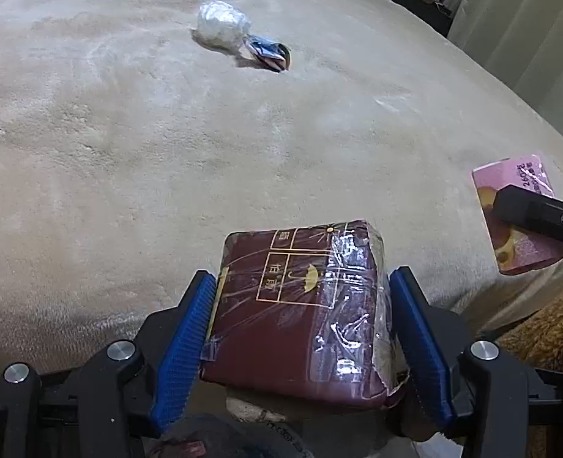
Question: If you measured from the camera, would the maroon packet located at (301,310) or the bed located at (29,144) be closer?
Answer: The maroon packet.

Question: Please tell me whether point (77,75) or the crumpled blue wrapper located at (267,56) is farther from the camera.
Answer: The crumpled blue wrapper located at (267,56).

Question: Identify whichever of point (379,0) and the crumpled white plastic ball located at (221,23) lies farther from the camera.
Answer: Point (379,0).

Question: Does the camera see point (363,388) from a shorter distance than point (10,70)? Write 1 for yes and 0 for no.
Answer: 1

